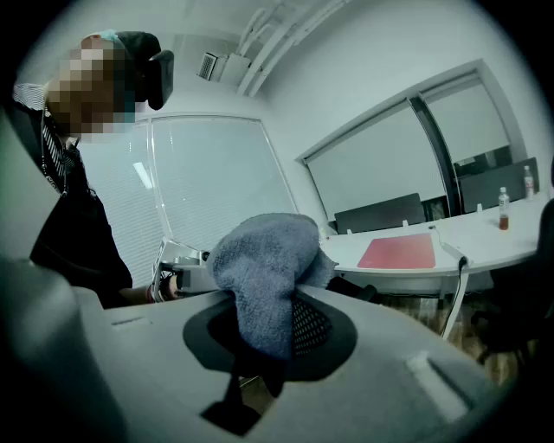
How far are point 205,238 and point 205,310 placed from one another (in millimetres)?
886

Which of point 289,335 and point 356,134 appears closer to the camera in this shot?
point 289,335

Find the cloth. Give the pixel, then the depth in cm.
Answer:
(260,254), 8.8 cm

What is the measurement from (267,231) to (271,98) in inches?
82.50

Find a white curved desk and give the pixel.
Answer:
(486, 239)

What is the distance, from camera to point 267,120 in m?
1.386

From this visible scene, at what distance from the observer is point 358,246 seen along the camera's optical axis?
91.3 centimetres

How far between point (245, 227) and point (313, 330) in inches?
3.48

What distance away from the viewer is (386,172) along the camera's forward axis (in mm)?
922

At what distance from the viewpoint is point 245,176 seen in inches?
43.47

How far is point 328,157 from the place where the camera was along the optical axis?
1298 millimetres

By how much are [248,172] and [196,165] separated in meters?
0.442

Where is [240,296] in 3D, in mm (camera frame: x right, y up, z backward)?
(-24, -51, -78)

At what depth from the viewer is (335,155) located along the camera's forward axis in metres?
1.232

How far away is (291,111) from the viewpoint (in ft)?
4.146

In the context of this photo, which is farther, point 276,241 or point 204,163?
point 204,163

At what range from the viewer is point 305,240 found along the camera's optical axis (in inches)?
3.94

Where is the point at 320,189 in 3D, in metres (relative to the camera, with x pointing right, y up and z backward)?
(0.538, 0.375, -1.508)
